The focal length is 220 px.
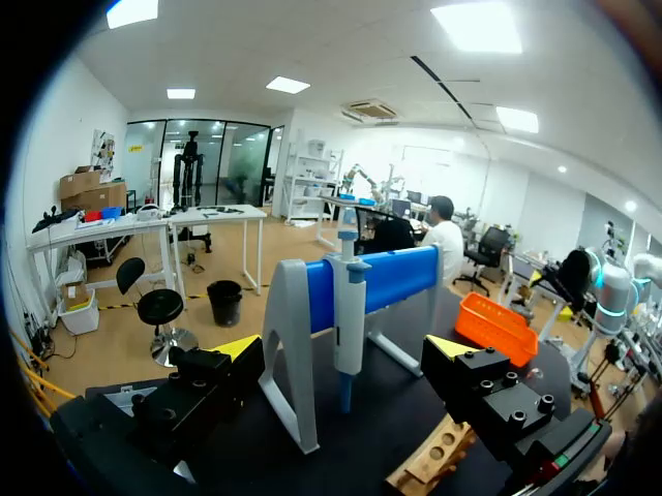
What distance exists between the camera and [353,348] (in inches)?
7.97

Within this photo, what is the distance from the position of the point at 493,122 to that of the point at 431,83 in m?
1.293

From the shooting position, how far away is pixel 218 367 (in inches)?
2.43

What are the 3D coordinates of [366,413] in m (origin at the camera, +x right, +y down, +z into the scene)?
(0.043, 0.269, 0.310)

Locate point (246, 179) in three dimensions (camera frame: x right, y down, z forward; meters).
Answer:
(-2.493, -2.088, 5.119)

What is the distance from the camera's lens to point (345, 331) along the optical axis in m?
0.200

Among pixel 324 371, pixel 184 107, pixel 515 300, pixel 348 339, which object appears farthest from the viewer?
pixel 184 107

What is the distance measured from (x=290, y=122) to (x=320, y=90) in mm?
1400

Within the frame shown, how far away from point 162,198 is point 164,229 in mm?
4199

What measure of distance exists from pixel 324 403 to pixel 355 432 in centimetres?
7.7

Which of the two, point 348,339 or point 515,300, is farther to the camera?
point 515,300

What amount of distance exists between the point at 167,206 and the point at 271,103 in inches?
133.36

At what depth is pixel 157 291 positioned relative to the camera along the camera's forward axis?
1.013 meters

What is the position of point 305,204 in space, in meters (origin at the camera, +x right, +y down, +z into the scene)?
(-0.789, -1.196, 4.660)

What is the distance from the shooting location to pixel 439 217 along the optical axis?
187.4 centimetres

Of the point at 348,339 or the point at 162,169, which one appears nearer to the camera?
the point at 348,339

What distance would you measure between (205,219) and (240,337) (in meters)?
0.865

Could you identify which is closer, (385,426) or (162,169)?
(385,426)

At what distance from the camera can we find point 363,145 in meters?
5.214

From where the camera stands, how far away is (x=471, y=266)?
10.745 ft

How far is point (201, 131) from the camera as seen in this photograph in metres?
3.823

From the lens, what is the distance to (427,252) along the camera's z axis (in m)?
0.333

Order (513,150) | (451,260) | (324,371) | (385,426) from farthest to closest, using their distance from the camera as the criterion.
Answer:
(513,150)
(451,260)
(324,371)
(385,426)
